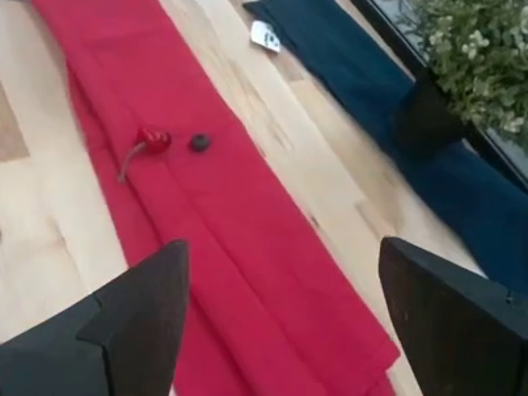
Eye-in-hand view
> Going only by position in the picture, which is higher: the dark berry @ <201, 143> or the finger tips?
the dark berry @ <201, 143>
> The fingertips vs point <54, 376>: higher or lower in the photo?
higher
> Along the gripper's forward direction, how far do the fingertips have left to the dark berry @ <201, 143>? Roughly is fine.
23 centimeters
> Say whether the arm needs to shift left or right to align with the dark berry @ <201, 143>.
left
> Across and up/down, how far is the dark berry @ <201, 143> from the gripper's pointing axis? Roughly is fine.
5 centimeters to the left and 4 centimeters down
